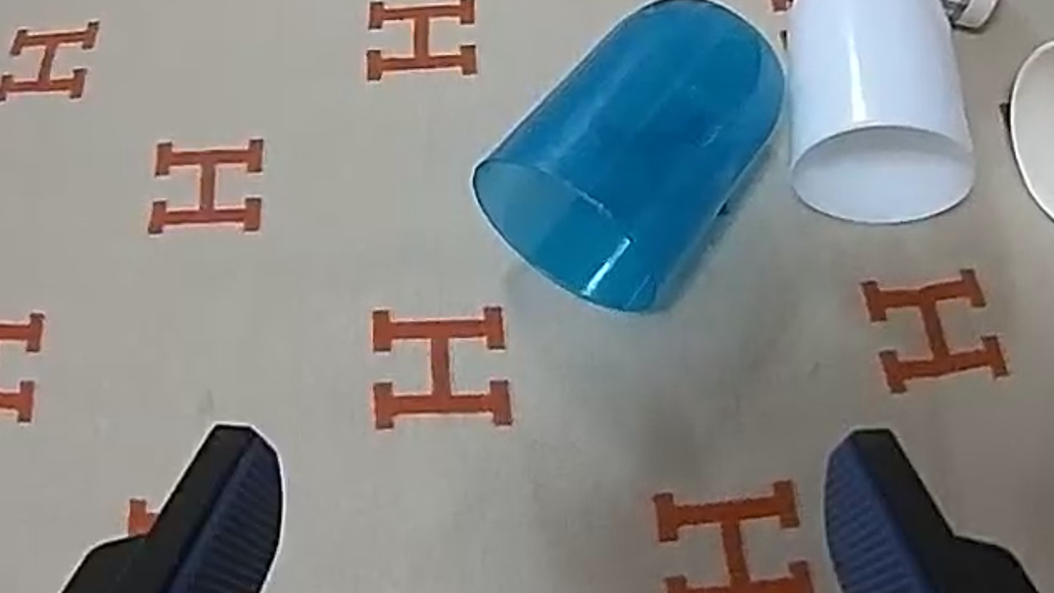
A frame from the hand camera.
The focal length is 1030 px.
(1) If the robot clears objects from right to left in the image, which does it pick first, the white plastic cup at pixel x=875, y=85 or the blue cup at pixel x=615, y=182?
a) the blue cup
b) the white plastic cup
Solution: b
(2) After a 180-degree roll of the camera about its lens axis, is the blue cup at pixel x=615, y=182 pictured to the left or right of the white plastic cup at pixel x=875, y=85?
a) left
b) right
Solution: b
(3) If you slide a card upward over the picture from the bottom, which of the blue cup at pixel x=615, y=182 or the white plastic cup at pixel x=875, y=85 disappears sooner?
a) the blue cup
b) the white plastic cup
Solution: a
